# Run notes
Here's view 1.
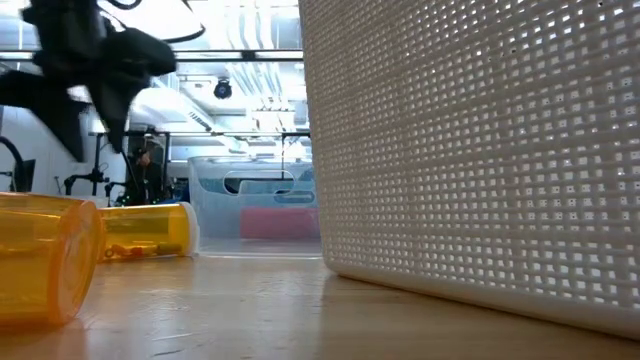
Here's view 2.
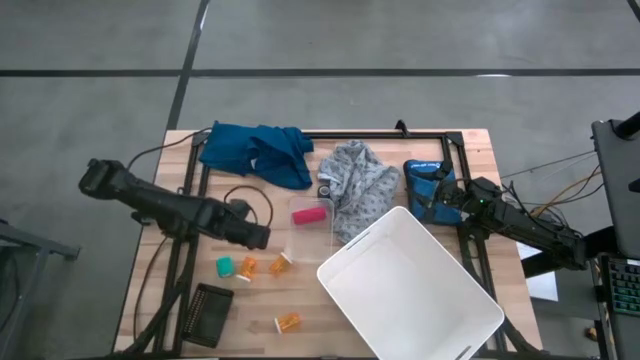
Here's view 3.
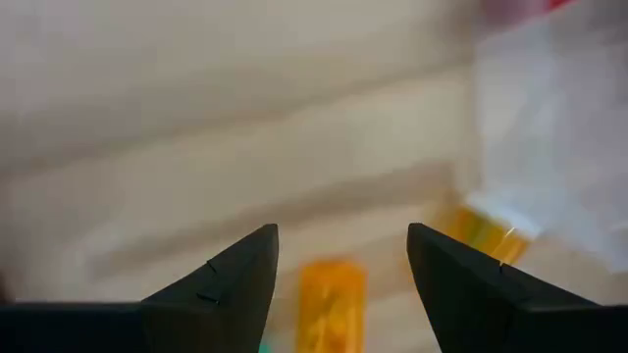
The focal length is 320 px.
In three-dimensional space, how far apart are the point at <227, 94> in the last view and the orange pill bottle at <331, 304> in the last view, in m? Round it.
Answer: 0.15
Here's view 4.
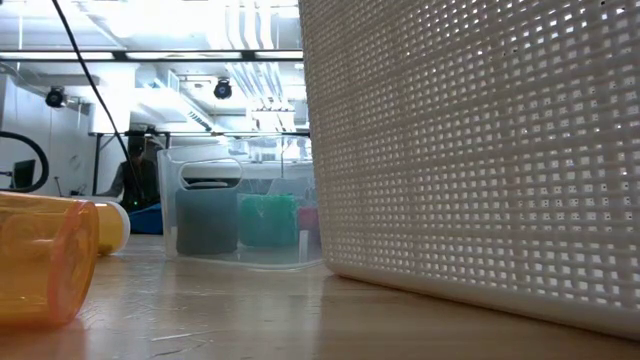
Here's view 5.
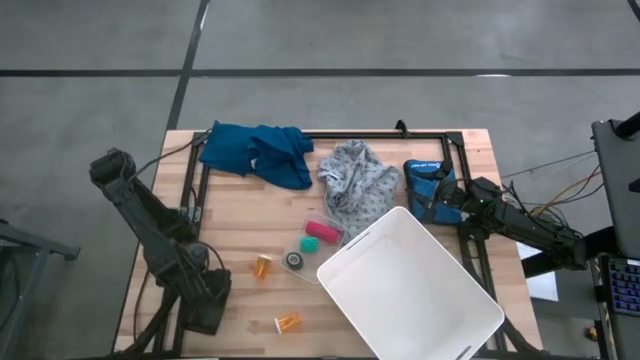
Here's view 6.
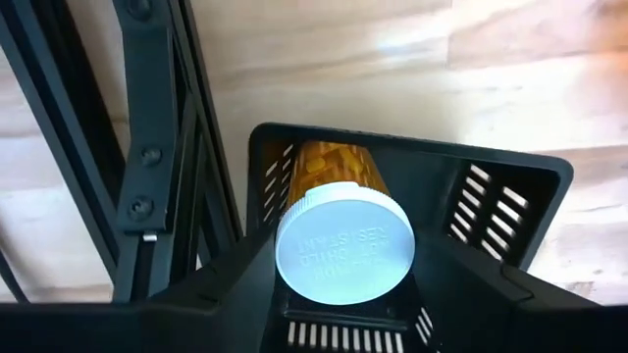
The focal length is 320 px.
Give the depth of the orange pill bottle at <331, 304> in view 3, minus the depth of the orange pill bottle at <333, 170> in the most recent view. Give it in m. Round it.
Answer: 0.09
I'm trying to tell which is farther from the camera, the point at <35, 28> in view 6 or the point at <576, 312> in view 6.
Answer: point at <35, 28> in view 6
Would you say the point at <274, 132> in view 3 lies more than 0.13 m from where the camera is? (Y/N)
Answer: Y
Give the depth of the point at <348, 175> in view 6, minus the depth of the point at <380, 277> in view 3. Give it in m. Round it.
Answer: -0.11
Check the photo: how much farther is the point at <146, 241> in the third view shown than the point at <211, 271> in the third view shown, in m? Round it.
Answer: 0.12
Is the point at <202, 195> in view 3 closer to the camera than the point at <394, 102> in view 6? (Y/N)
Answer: N
